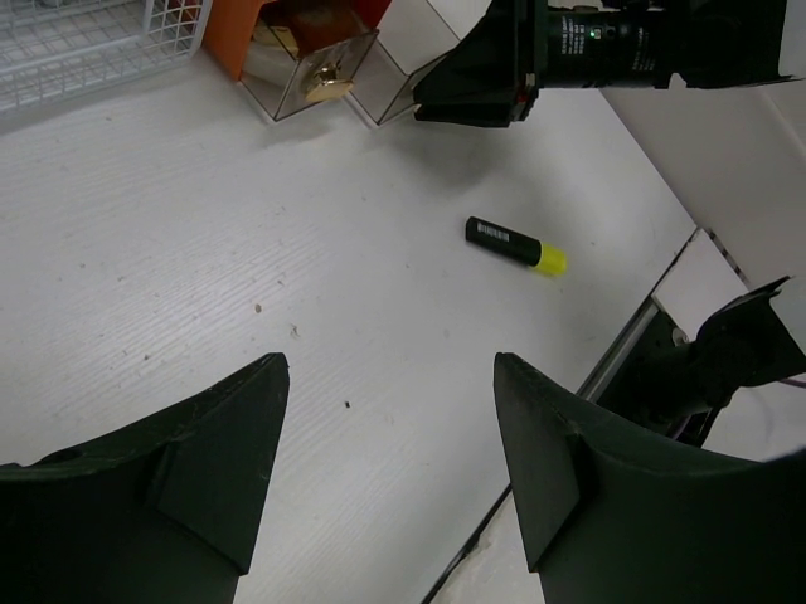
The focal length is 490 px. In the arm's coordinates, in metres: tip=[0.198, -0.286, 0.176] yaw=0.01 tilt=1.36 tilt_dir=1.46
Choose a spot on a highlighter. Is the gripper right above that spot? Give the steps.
Highlighter: pixel (494, 238)
Spot straight below the gripper: (254, 448)
Error right in the picture ≈ 0.179 m
Error up in the picture ≈ 0.189 m
Picture right, in the arm's axes = (cos(yaw), sin(yaw)) = (cos(0.01), sin(0.01)) = (1.000, 0.010)
Picture up, in the arm's axes = (-sin(yaw), cos(yaw)) = (-0.010, 1.000)
Move = error right × picture right + error up × picture up = 0.179 × (1.000, 0.010) + 0.189 × (-0.010, 1.000) = (0.177, 0.191) m
Goal = tip + move = (0.198, -0.286) + (0.177, 0.191) = (0.375, -0.095) m
Distance to move = √(0.177² + 0.191²) = 0.260 m
Lined up (within 0.02 m)? 0.260 ≥ 0.02, so no
